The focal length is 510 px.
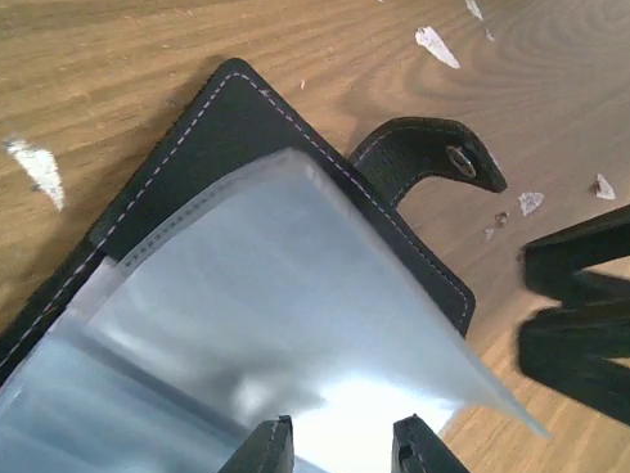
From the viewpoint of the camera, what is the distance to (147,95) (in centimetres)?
11.7

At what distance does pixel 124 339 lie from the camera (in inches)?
4.09

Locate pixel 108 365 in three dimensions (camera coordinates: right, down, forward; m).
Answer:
(-0.041, 0.026, 0.102)

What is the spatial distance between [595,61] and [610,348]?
0.214m

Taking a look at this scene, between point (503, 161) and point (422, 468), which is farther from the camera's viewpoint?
point (503, 161)

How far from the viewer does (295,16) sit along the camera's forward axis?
0.479 feet

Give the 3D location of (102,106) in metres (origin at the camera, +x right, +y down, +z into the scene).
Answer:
(-0.045, -0.028, 0.111)

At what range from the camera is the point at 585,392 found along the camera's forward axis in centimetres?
10.4

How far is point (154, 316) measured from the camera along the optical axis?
0.108 m

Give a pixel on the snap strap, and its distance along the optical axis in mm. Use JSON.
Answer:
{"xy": [424, 156], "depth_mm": 135}

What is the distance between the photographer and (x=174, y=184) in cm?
10.9

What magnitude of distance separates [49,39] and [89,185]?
0.101ft

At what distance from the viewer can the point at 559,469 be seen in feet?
0.589

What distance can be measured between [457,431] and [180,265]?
10.1 cm

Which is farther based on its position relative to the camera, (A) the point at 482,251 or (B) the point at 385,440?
(A) the point at 482,251

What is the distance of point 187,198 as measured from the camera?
11.1 centimetres

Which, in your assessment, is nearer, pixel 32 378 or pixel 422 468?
pixel 422 468

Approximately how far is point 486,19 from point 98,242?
0.572 ft
